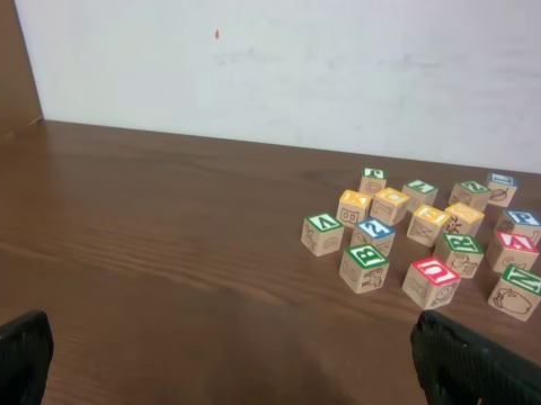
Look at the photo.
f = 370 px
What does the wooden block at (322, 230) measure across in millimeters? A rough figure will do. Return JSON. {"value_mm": 38}
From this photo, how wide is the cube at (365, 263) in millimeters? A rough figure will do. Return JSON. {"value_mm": 46}
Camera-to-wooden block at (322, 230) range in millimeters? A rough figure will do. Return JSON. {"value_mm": 360}
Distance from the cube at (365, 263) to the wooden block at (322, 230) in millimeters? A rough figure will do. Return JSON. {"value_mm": 56}
